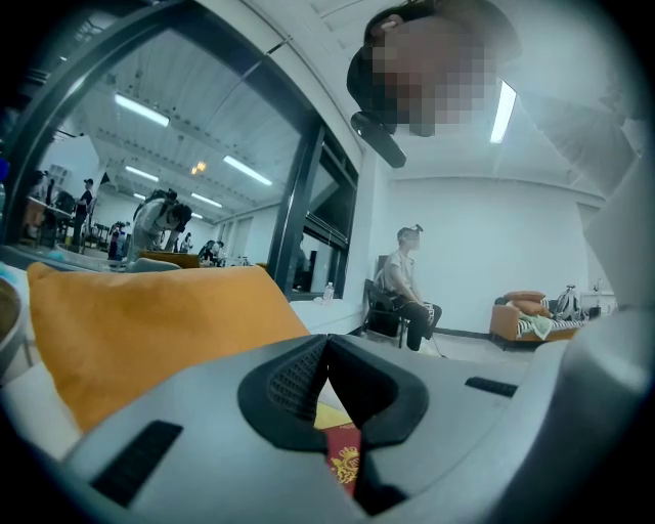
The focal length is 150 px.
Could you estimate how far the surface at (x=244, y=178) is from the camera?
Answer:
3.74m from the camera.
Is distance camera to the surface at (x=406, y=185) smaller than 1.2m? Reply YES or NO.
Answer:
NO
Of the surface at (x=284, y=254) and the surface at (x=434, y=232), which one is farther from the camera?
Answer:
The farther one is the surface at (x=434, y=232).
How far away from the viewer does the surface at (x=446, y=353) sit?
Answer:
1.32m.
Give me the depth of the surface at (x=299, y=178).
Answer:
The camera is 1.22m from the surface at (x=299, y=178).
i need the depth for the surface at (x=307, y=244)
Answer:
Roughly 2.55m from the viewpoint.
